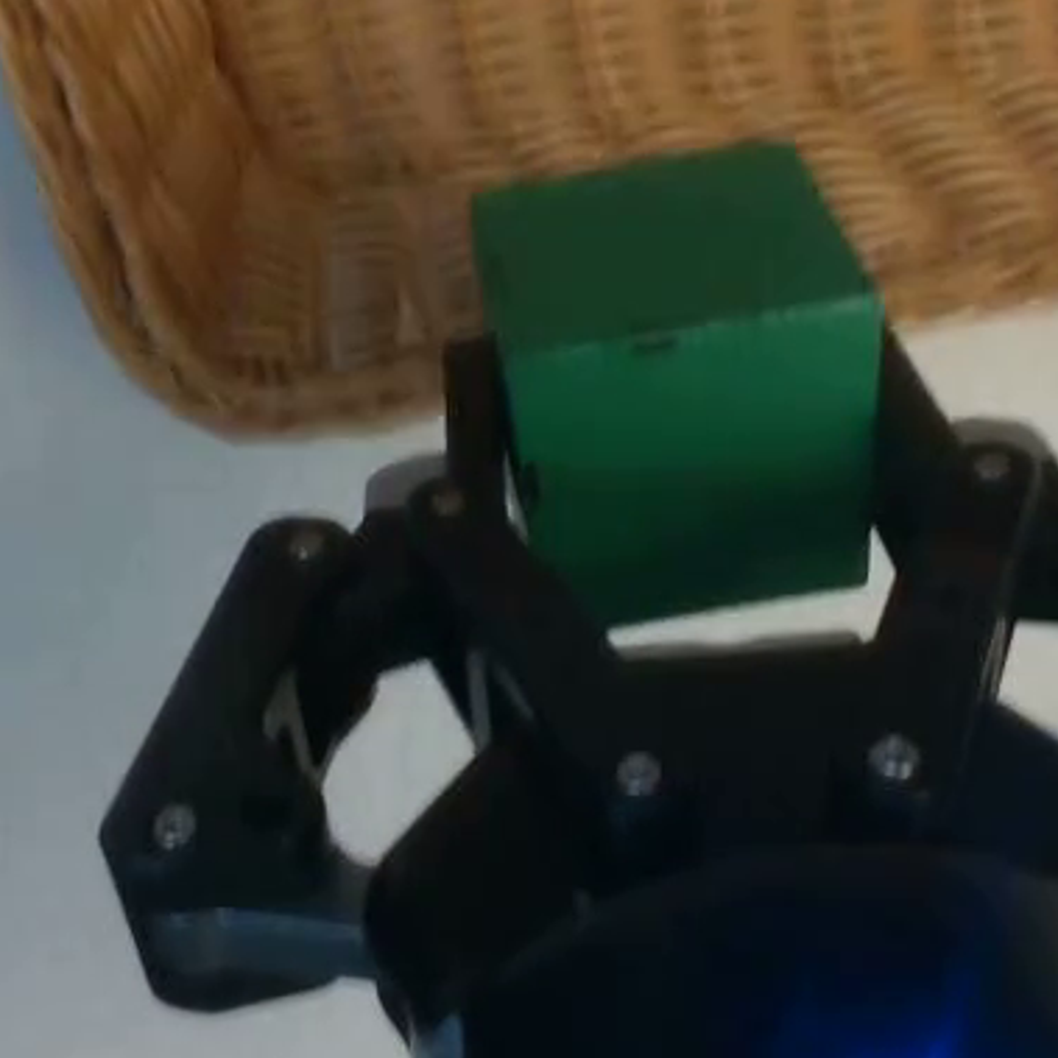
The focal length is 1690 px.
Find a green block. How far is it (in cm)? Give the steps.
Location: (665, 434)
Endpoints: (510, 416), (879, 350)
Size in the image = √((879 - 510)² + (416 - 350)²) = 375 px
Physical size ≈ 4.2 cm
Distance = focal length · physical size / size in the image = 1690 · 4.2 / 375 = 18.9 cm
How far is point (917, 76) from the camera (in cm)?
35.2
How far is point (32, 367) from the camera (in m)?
0.396
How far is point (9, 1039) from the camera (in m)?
0.533
